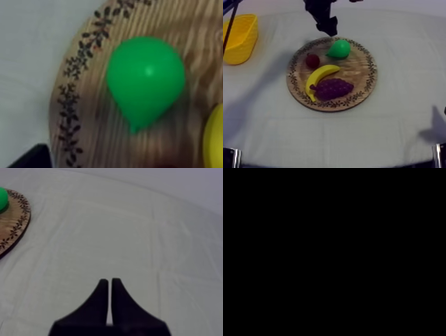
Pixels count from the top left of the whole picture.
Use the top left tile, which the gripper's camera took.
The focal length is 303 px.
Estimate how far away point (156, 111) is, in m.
0.265
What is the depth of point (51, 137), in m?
0.312
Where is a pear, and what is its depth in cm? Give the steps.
Pixel: (145, 76)
Endpoints: (127, 39), (164, 113)
Apparent size = √((164 − 127)² + (113 − 39)²) = 83 px
Real size ≈ 7.2 cm
Depth = focal length × real size / apparent size = 303 × 7.2 / 83 = 26.3 cm
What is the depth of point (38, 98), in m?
0.326
